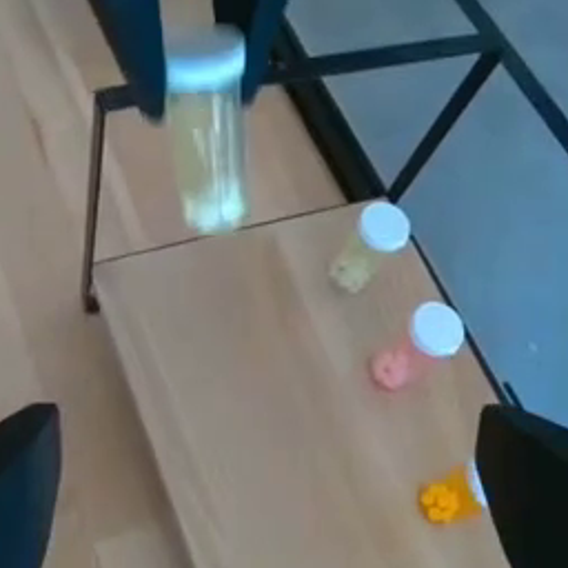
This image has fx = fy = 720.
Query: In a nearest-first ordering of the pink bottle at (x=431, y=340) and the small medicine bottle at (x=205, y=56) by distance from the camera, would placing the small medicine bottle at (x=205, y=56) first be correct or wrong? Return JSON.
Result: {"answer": "correct"}
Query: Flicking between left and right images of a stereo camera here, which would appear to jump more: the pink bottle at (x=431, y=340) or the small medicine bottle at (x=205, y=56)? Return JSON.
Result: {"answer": "the small medicine bottle"}
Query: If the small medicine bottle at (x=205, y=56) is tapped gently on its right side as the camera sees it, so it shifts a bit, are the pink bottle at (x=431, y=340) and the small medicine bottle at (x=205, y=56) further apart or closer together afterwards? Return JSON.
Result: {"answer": "further apart"}
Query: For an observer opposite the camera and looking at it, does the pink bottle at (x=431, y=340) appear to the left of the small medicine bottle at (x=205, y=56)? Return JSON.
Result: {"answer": "yes"}
